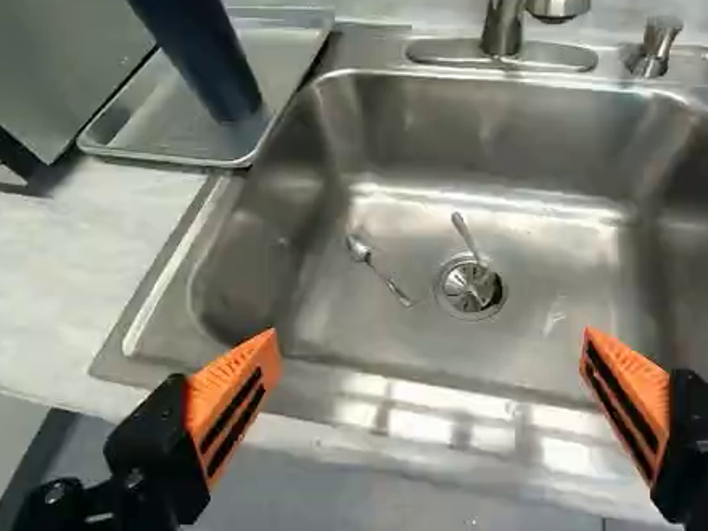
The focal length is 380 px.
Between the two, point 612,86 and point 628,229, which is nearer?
point 612,86

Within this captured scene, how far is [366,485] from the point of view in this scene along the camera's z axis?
3.503 ft

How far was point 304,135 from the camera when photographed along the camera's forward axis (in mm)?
550

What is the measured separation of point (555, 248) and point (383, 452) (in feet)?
1.175

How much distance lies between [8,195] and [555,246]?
27.11 inches

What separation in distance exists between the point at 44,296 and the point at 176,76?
13.81 inches

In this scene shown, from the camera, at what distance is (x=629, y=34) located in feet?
1.543

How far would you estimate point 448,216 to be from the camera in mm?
558

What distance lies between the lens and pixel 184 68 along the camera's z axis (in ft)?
1.527

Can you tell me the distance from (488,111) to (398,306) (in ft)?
1.012

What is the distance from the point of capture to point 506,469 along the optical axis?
270 millimetres

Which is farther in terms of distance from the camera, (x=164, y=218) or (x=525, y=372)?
(x=164, y=218)

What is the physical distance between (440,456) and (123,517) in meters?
0.229

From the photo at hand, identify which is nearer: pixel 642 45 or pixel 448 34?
pixel 642 45

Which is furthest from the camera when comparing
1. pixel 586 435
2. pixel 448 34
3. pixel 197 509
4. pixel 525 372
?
pixel 448 34

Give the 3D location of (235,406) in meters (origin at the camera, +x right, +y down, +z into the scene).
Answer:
(-0.043, 0.053, 0.158)

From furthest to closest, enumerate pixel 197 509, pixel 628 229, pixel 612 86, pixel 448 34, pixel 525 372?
pixel 448 34
pixel 628 229
pixel 612 86
pixel 525 372
pixel 197 509

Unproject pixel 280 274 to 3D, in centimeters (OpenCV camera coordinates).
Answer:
(-8.7, 1.2, 50.0)

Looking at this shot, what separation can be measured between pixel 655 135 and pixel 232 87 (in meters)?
0.550

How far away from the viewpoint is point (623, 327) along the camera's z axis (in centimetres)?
41.3

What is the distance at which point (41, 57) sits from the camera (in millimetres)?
462

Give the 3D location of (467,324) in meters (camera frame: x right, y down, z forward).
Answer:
(0.134, 0.071, 0.441)

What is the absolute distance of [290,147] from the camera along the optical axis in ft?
1.724
